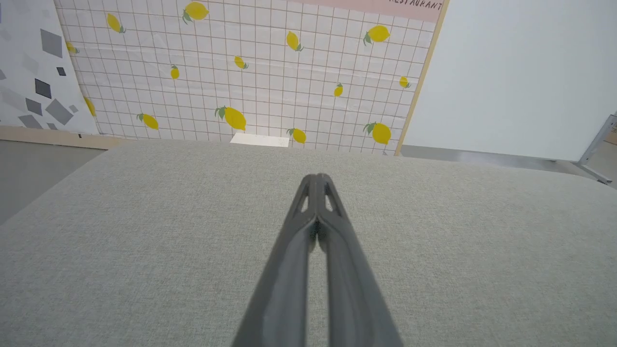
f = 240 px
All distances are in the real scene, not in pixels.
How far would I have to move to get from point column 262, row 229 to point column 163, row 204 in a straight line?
Approx. 13.0cm.
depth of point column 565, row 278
Approx. 24.2cm.
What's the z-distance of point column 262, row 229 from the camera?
Approx. 26.3cm.
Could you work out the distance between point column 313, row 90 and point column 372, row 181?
Approx. 58.3cm.
